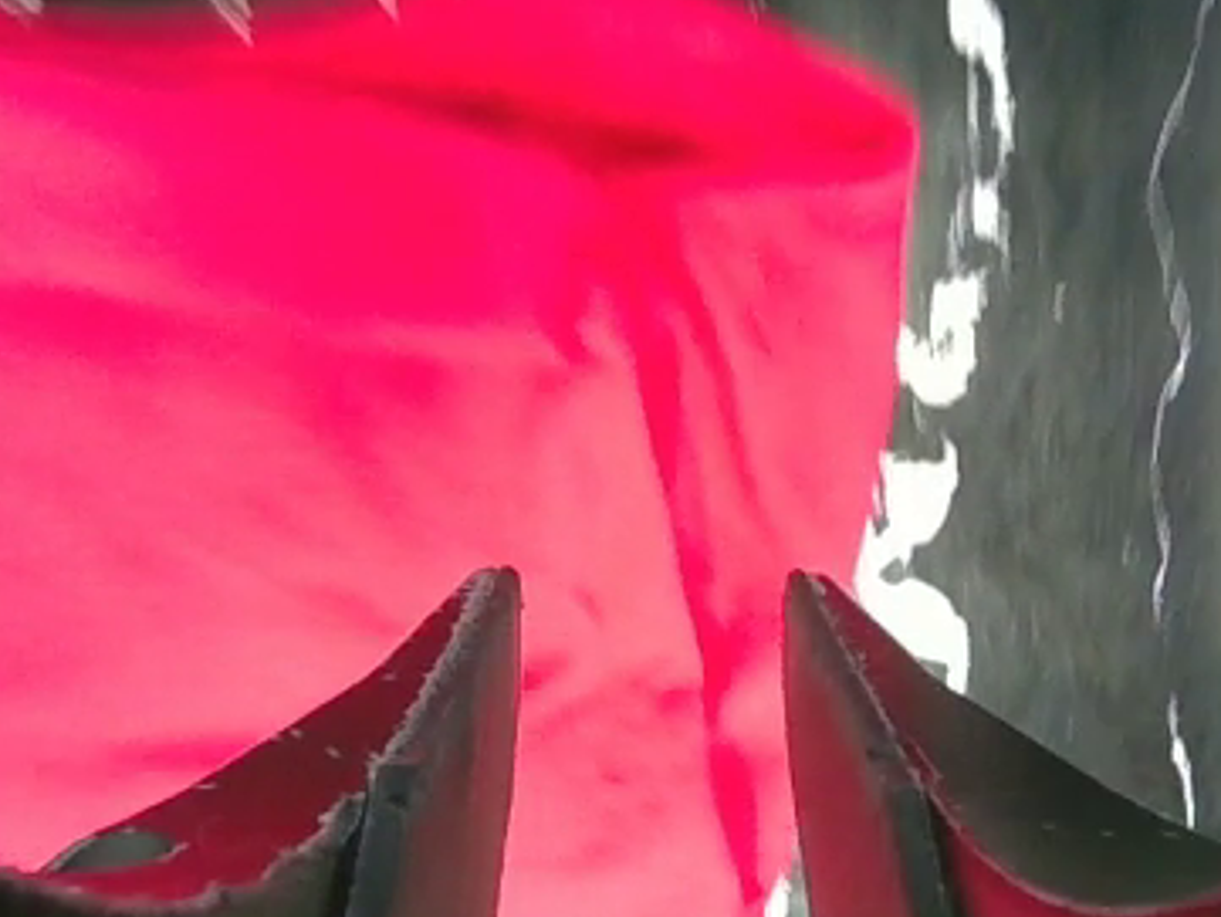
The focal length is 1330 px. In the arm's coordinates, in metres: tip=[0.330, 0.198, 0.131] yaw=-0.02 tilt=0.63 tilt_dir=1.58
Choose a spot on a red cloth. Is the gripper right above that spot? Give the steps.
Red cloth: pixel (65, 377)
Going straight down, the gripper lands at: (667, 414)
Offset right in the picture ≈ -0.108 m
Offset up in the picture ≈ 0.009 m
Picture right, in the arm's axes = (cos(yaw), sin(yaw)) = (cos(-0.02), sin(-0.02)) = (1.000, -0.020)
Picture up, in the arm's axes = (-sin(yaw), cos(yaw)) = (0.020, 1.000)
Move = offset right * picture right + offset up * picture up = -0.108 * (1.000, -0.020) + 0.009 * (0.020, 1.000) = (-0.108, 0.011) m
Target = tip + move = (0.330, 0.198) + (-0.108, 0.011) = (0.222, 0.209) m
Length of the move = sqrt((-0.108)^2 + 0.011^2) = 0.109 m
Lined up (within 0.02 m)? 0.109 >= 0.02, so no
